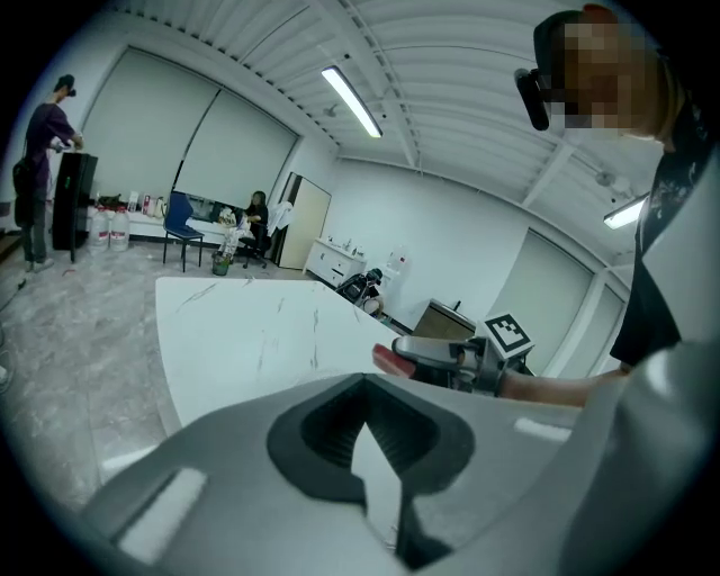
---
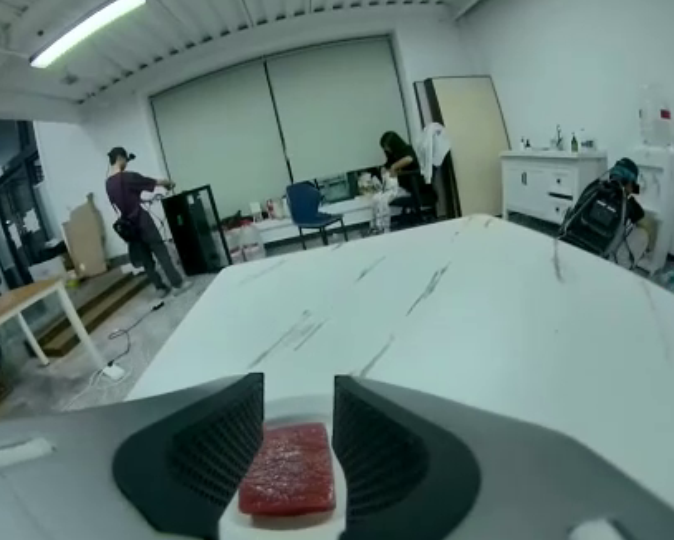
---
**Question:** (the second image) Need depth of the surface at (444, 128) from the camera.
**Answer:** 2.8 metres.

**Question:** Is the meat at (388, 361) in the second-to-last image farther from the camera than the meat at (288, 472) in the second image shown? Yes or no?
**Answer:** Yes.

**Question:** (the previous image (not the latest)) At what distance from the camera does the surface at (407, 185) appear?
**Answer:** 2.8 metres.

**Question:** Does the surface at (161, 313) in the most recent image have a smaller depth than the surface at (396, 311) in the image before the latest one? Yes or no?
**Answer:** Yes.

